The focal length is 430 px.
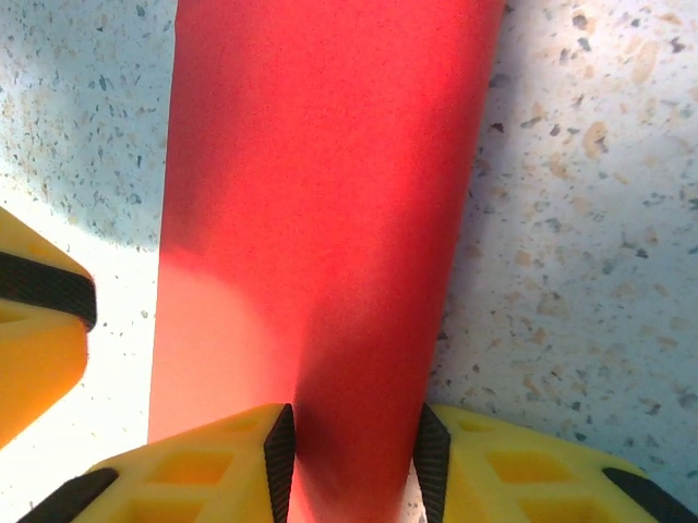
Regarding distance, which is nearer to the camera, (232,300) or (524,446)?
(524,446)

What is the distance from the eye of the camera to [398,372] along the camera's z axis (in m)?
0.081

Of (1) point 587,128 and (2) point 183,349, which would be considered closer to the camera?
(1) point 587,128

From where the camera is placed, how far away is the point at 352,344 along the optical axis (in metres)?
0.083

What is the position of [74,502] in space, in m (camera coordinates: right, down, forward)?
(-0.036, 0.031, 0.056)

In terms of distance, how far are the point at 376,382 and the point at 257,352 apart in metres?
0.034

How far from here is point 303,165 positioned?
0.288ft

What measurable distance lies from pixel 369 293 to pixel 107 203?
0.107 meters

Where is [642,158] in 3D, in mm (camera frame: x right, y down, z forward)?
(48, -17, 69)

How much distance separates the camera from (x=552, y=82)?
0.074 meters

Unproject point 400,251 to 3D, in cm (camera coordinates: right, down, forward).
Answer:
(0.9, -0.3, 7.6)

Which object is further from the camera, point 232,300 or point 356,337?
point 232,300

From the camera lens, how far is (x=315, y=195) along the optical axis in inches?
3.40

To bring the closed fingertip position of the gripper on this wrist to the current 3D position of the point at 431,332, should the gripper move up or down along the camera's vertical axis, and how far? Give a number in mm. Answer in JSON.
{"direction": "up", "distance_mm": 22}

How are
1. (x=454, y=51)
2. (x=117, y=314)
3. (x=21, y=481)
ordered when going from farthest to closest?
(x=21, y=481) → (x=117, y=314) → (x=454, y=51)

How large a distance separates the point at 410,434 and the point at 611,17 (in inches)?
3.22

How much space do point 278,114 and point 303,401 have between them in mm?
62

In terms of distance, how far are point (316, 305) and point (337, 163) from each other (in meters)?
0.029

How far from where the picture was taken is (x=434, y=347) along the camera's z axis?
8.7cm

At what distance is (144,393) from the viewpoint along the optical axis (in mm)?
143

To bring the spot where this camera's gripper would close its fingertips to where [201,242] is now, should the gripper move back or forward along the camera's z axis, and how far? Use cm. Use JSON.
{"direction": "forward", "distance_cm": 1.9}

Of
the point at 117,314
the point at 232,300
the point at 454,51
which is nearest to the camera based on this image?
the point at 454,51

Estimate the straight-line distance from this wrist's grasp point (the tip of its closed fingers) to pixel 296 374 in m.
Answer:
0.017

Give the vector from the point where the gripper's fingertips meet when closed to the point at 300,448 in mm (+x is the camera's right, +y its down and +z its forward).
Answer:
(-13, 6, 2)

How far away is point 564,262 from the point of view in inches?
3.00

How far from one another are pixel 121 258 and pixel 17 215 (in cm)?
6.9

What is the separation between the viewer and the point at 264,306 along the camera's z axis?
0.326ft
